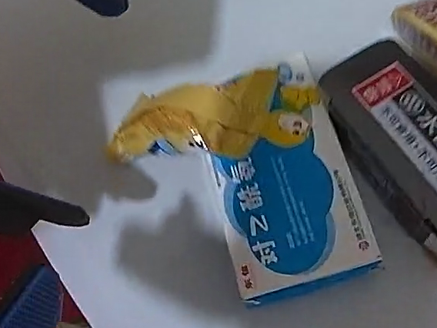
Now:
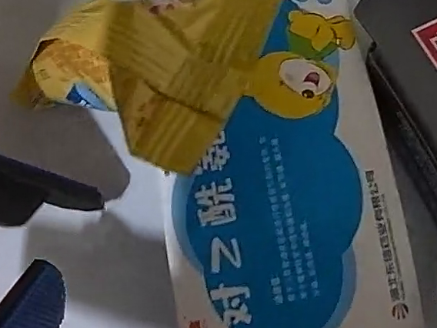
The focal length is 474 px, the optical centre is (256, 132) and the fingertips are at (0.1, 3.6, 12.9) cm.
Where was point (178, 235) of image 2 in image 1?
[229, 217]
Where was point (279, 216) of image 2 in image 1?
[287, 200]
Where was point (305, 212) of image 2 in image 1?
[301, 196]
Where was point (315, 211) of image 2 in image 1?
[306, 195]
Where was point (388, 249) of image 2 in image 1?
[351, 211]
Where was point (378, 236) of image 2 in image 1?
[345, 205]
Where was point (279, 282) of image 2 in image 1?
[291, 236]
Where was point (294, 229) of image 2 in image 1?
[296, 205]
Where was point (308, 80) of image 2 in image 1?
[295, 125]
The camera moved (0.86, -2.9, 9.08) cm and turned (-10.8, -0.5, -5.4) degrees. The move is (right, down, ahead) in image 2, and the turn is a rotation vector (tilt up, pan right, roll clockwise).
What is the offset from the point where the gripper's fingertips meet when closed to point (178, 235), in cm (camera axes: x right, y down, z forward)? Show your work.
Same point in image 1: (229, 217)
Lens distortion: small
Corrected for the turn = (229, 217) rotated by (10.8, 0.5, 5.4) degrees = (230, 124)
Parallax in y = 124 - 235 = -111 px
Pixels from centre = 124 - 132 = -8 px
Depth = (focal length · move down - pixels from centre · move ahead) / parallax = (474 · (-2.9) - (-8) · 9.08) / (-111) = (-1374.6 - (-72.64)) / (-111) = -1301.96 / (-111) = 11.7 cm
Right of the camera = (x - centre x) · depth / focal length = (178 - 256) · 11.7 / 474 = -1.9 cm
Down from the camera = (y - centre y) · depth / focal length = (235 - 132) · 11.7 / 474 = 2.5 cm
From the fingertips = (right, down, depth) - fingertips = (-1.9, 2.5, 11.7) - (0.1, 3.6, 12.9) = (-2.0, -1.1, -1.2) cm
Between the fingers? maybe
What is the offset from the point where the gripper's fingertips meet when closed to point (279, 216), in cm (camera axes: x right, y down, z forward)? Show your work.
Same point in image 1: (287, 200)
Lens distortion: small
Corrected for the turn = (287, 200) rotated by (10.8, 0.5, 5.4) degrees = (289, 113)
Parallax in y = 113 - 216 = -103 px
Pixels from centre = 113 - 132 = -19 px
Depth = (focal length · move down - pixels from centre · move ahead) / parallax = (474 · (-2.9) - (-19) · 9.08) / (-103) = (-1374.6 - (-172.52)) / (-103) = -1202.08 / (-103) = 11.7 cm
Right of the camera = (x - centre x) · depth / focal length = (279 - 256) · 11.7 / 474 = 0.6 cm
Down from the camera = (y - centre y) · depth / focal length = (216 - 132) · 11.7 / 474 = 2.1 cm
From the fingertips = (right, down, depth) - fingertips = (0.6, 2.1, 11.7) - (0.1, 3.6, 12.9) = (0.5, -1.5, -1.2) cm
Between the fingers? no
